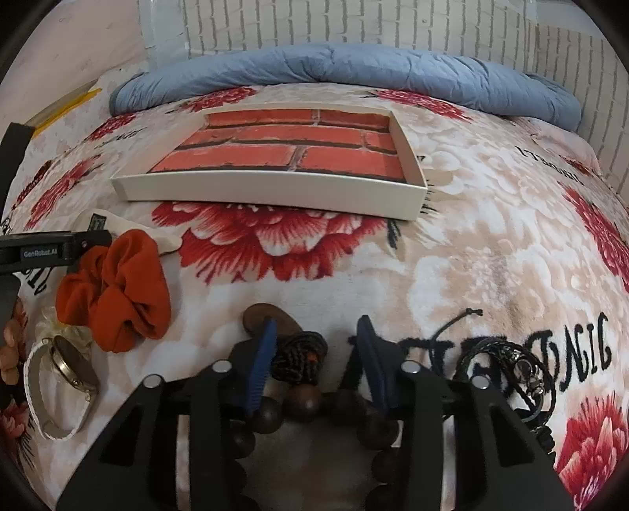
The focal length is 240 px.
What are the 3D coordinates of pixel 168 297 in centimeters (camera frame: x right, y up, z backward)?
(-8.9, -2.4, -12.7)

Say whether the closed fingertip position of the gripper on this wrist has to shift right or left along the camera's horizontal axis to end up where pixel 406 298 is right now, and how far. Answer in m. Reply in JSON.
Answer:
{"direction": "right", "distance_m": 0.057}

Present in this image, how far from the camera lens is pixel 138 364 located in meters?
0.111

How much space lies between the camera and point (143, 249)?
123 millimetres

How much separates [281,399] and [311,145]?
0.276 meters

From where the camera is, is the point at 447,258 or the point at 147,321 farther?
the point at 447,258

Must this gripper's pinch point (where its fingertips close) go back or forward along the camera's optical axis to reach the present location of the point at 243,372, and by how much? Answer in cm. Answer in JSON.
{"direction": "back", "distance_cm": 5.5}

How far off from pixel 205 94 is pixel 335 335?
2.987ft

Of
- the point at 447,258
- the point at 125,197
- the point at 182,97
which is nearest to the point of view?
the point at 447,258

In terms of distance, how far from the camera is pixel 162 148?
0.902 feet

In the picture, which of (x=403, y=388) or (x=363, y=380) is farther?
(x=363, y=380)

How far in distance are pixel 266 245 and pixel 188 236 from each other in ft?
0.233

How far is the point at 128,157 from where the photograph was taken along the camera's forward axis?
1.068 feet

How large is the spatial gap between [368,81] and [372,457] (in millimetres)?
821

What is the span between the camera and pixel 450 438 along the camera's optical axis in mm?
84

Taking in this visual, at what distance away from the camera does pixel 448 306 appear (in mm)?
140

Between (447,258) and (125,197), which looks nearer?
(447,258)

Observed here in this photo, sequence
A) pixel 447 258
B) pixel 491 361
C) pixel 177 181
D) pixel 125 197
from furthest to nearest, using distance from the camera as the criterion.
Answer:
pixel 125 197 → pixel 177 181 → pixel 447 258 → pixel 491 361

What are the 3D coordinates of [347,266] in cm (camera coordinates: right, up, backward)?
(2.2, -0.6, -16.4)

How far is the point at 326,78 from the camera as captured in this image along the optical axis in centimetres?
60.6

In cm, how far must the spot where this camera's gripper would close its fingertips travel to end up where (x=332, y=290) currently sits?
2.9

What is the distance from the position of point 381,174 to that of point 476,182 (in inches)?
4.85

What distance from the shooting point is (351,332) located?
0.132 meters

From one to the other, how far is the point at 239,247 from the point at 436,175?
228 mm

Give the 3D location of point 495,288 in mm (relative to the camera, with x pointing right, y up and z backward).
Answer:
(135, -23, -144)

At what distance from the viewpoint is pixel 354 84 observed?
62.0 centimetres

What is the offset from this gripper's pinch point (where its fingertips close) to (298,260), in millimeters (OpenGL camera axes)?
(-13, 35, -38)
